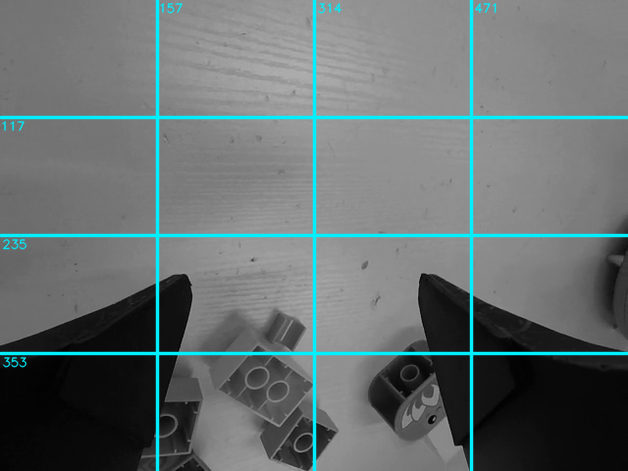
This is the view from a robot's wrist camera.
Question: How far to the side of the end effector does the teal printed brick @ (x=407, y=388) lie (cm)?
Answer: right by 6.5

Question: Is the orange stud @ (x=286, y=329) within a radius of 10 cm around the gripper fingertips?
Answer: yep

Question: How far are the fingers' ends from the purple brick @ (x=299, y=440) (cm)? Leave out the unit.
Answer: 12.7

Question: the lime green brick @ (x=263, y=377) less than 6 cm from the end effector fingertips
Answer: nope

